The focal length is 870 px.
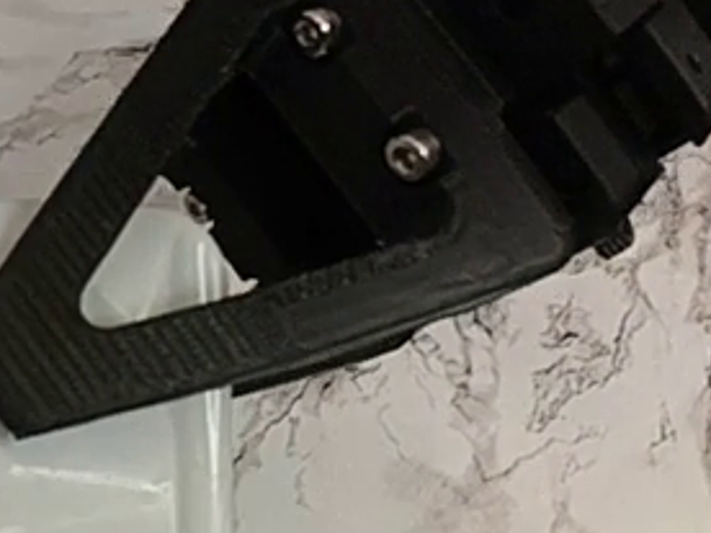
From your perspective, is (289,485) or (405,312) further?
(289,485)

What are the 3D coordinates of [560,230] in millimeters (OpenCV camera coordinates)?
(28, -5, 118)

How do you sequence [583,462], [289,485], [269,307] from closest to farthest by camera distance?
[269,307], [289,485], [583,462]

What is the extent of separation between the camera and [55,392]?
0.096m

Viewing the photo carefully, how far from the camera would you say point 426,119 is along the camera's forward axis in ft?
0.378

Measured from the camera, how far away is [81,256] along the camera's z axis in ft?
0.330

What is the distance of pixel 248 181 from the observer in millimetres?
139

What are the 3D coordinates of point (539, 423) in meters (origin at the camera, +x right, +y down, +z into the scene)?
(0.075, 0.062, 0.342)

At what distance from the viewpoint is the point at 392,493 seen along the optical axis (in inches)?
12.00

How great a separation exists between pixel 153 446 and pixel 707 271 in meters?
0.379

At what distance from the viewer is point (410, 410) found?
0.327 metres

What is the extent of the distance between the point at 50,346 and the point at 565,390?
11.36 inches

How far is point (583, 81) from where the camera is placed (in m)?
0.119

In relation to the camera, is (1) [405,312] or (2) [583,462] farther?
(2) [583,462]

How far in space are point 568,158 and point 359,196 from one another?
0.030m

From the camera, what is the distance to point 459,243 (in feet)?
0.374

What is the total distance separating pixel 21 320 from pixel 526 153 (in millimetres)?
71

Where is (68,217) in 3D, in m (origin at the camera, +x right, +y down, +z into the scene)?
(-0.035, -0.006, 0.101)

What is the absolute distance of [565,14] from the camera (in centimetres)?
11.3

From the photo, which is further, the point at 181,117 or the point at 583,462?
the point at 583,462

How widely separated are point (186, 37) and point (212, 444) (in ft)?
0.177

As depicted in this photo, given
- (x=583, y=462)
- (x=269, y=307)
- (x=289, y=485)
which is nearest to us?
(x=269, y=307)
